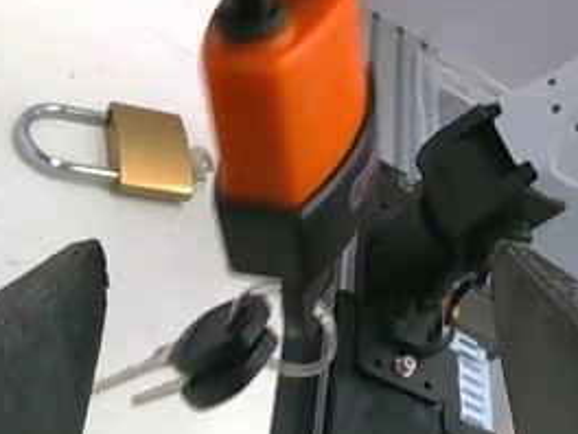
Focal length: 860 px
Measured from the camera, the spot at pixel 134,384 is 47 centimeters away.
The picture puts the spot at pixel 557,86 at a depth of 51 centimeters.
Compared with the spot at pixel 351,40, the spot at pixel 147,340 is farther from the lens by 35 centimeters.
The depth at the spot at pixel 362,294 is 59 centimeters.
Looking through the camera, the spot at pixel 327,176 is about 14 centimeters away.
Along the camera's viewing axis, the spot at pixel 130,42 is 62 centimeters out.
